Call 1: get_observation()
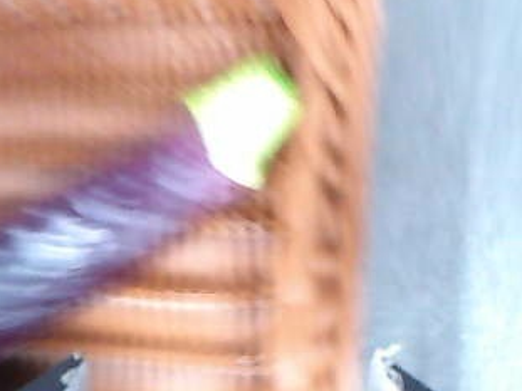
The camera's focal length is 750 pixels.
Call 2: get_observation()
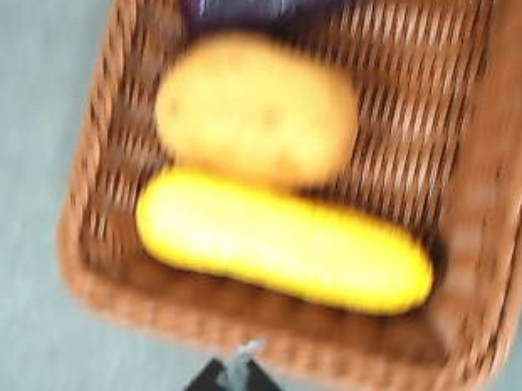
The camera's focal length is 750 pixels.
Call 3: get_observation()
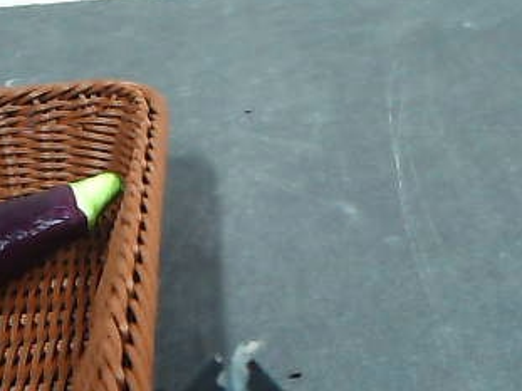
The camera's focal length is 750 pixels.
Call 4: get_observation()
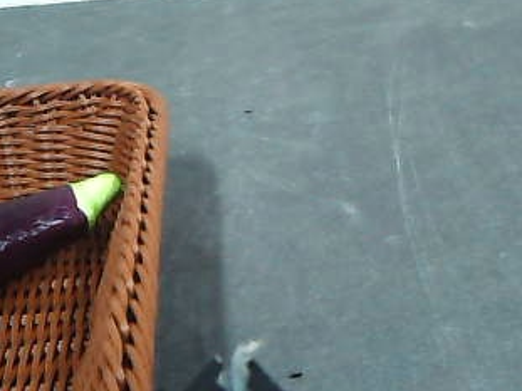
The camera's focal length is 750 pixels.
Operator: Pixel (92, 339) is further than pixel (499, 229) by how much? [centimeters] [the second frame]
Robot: 9.6 centimetres
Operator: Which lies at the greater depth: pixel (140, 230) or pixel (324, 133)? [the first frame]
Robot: Pixel (140, 230)
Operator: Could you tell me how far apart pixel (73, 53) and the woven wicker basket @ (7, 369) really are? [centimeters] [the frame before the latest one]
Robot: 36.8 centimetres
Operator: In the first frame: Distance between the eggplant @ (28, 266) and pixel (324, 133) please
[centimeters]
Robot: 9.3 centimetres
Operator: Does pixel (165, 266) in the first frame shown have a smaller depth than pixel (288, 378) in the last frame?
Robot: Yes
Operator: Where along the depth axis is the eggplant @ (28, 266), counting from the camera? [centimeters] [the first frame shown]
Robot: 21.0 centimetres
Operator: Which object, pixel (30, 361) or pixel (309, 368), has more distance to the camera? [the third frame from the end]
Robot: Pixel (30, 361)
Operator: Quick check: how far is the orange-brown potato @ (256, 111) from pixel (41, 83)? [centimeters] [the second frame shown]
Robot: 16.2 centimetres
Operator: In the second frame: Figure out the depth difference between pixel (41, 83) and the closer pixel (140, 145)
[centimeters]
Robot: 6.4 centimetres
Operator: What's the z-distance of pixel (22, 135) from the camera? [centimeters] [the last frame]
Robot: 36.8 centimetres
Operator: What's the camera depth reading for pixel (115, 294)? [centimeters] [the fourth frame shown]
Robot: 24.2 centimetres
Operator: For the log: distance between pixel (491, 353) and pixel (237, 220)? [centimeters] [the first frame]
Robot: 8.4 centimetres
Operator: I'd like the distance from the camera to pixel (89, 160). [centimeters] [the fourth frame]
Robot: 37.3 centimetres
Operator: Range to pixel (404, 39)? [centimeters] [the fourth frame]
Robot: 58.1 centimetres
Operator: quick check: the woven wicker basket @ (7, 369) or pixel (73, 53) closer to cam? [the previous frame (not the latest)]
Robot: The woven wicker basket @ (7, 369)
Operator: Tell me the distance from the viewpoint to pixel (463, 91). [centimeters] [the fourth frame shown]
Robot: 49.6 centimetres
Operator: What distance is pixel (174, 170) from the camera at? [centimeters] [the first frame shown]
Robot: 20.2 centimetres
